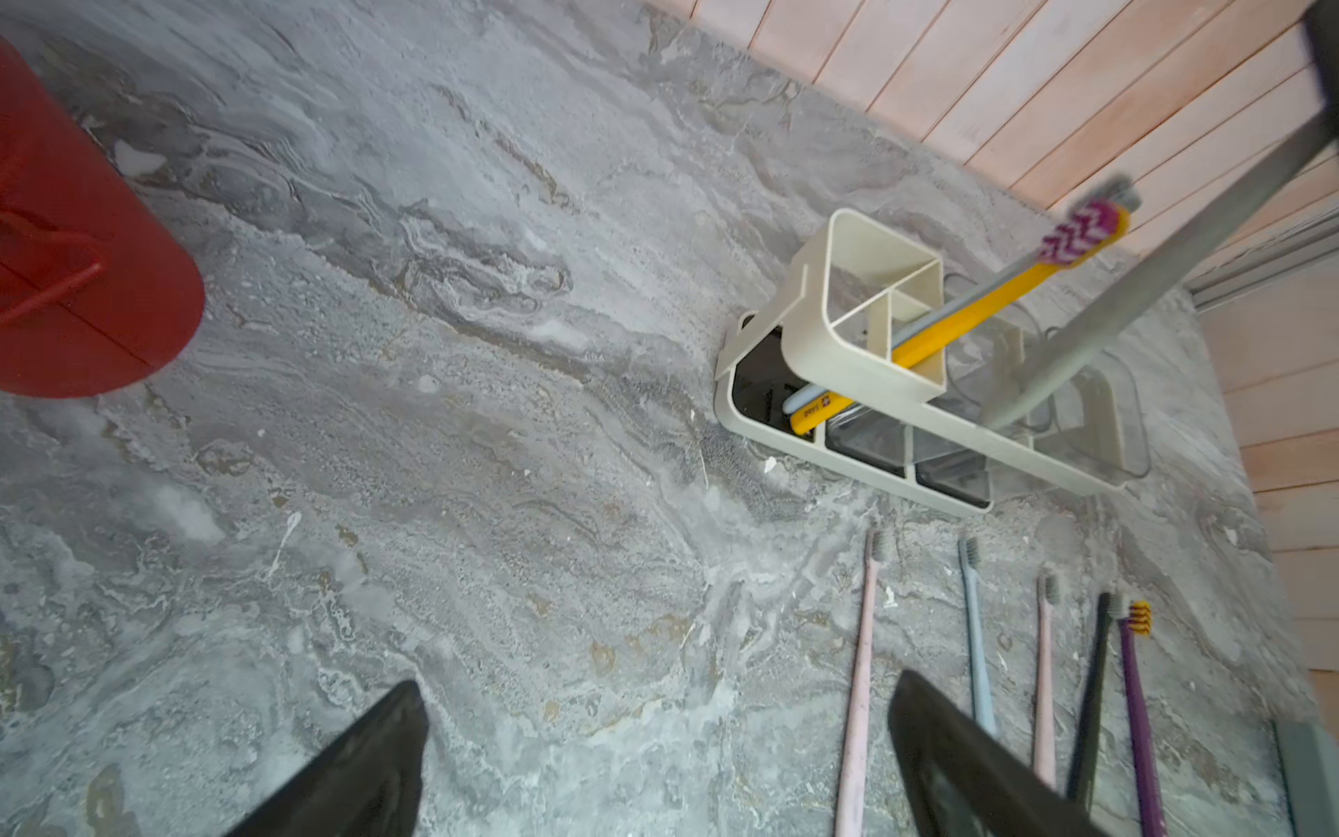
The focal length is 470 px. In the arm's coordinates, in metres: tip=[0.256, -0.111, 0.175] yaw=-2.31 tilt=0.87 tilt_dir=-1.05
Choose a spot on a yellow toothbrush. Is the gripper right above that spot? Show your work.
Yellow toothbrush: at (964, 319)
Spot straight below the gripper: (549, 644)
Offset right in the image ~ 0.163 m
Offset up in the image ~ 0.134 m
Image right, in the arm's axes = (cos(yaw), sin(yaw)) = (cos(-2.31), sin(-2.31)) = (-0.674, -0.739)
Image up, in the arm's axes = (-sin(yaw), cos(yaw)) = (0.739, -0.674)
Move = offset right * image right + offset up * image up = 0.163 * (-0.674, -0.739) + 0.134 * (0.739, -0.674) = (-0.011, -0.211) m
New position = tip + move = (0.256, -0.111) + (-0.011, -0.211) = (0.245, -0.322) m
Distance to move = sqrt((-0.011)**2 + (-0.211)**2) = 0.211 m
Lined up (within 0.02 m)? 0.211 >= 0.02, so no
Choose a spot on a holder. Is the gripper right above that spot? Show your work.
Holder: at (854, 363)
Spot straight below the gripper: (549, 644)
Offset right in the image ~ 0.118 m
Offset up in the image ~ 0.116 m
Image right, in the arm's axes = (cos(yaw), sin(yaw)) = (cos(-2.31), sin(-2.31)) = (-0.674, -0.739)
Image up, in the arm's axes = (-sin(yaw), cos(yaw)) = (0.739, -0.674)
Move = offset right * image right + offset up * image up = 0.118 * (-0.674, -0.739) + 0.116 * (0.739, -0.674) = (0.006, -0.165) m
New position = tip + move = (0.256, -0.111) + (0.006, -0.165) = (0.262, -0.276) m
Distance to move = sqrt(0.006**2 + (-0.165)**2) = 0.165 m
Lined up (within 0.02 m)? 0.165 >= 0.02, so no
